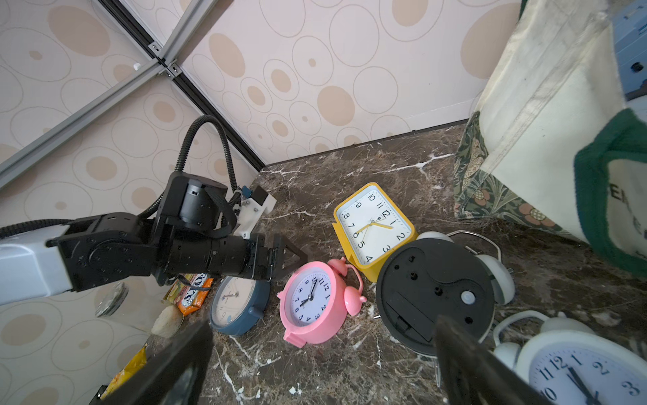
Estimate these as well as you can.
### Does nudging the white clock at 577,371 on its left side, as the camera sees it, move it closer or farther, relative to the black-backed clock at 433,291?
farther

### Which direction, right or left, in the camera's frame, would you tell someone to slide the black-backed clock at 433,291 so it sits level with the gripper side to side?
left

